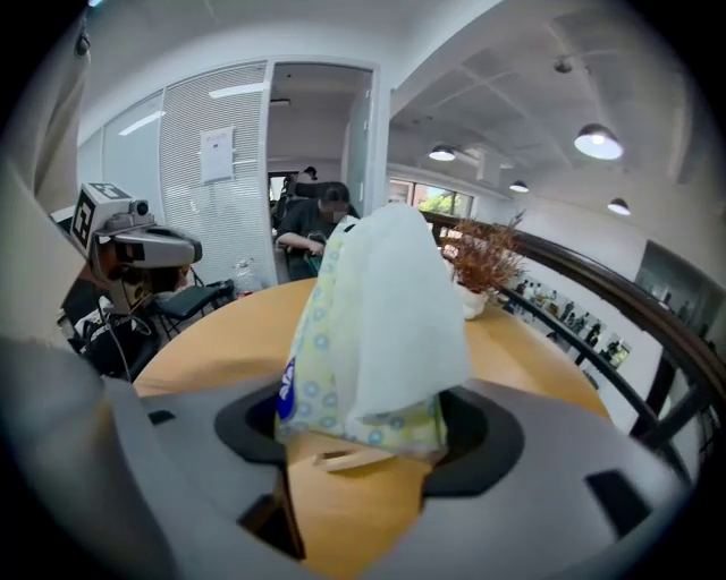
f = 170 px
> the camera and point (396, 150) less than 6 meters apart?
Yes.
> Can you tell how far point (482, 206) is from the camera?
4.59 meters.
> Is point (220, 184) nearer than 0.4 meters to the camera or not?
No.
> If I'm looking through this camera, how far away is point (290, 212)?
1.01 meters.
